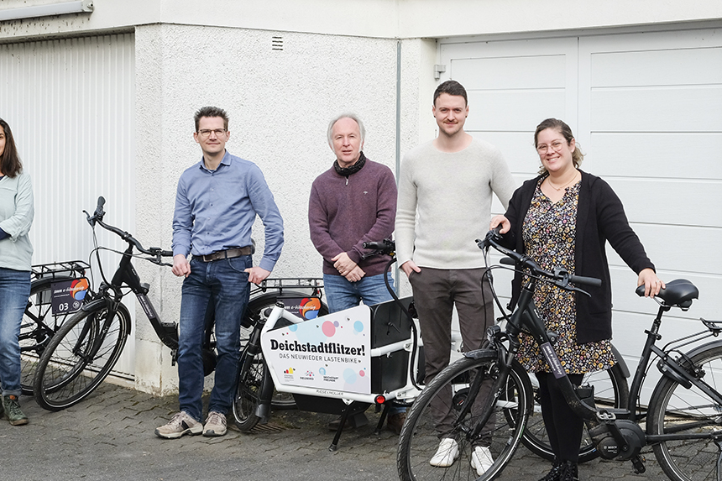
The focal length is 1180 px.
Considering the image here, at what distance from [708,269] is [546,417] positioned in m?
1.82

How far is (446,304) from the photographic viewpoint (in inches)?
254

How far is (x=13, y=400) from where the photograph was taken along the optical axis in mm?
7645

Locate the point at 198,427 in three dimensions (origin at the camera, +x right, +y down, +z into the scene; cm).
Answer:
(-99, 114, 720)

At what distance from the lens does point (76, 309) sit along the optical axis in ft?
26.5

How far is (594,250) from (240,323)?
2544 mm

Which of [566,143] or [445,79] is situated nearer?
[566,143]

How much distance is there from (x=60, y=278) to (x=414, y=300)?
9.27ft

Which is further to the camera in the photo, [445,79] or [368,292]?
[445,79]

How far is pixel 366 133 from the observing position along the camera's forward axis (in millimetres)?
8474

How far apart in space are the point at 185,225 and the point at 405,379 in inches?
64.2

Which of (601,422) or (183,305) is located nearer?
(601,422)

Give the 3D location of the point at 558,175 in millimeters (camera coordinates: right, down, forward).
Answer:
(969, -317, 5732)

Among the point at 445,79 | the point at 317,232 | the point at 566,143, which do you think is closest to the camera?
the point at 566,143

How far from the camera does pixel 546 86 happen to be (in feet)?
25.7

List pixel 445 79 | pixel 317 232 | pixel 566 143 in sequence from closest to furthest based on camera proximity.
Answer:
pixel 566 143 < pixel 317 232 < pixel 445 79

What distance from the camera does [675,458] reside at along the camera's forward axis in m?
5.68

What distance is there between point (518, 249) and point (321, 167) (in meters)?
2.89

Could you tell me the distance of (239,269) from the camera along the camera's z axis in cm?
714

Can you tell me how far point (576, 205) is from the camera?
567 cm

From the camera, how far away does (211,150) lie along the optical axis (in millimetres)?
7104

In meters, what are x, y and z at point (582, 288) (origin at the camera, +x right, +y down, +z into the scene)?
(1.07, 0.23, 5.65)

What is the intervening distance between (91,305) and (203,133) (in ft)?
5.05
